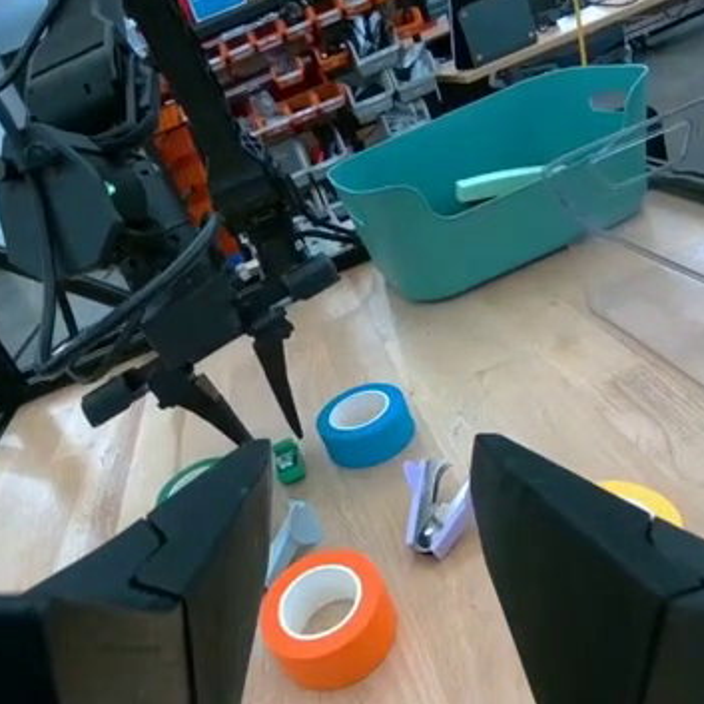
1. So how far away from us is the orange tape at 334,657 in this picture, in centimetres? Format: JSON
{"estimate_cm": 28.1}
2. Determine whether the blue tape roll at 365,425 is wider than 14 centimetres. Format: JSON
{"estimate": false}
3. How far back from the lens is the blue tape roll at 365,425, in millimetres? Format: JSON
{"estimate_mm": 418}
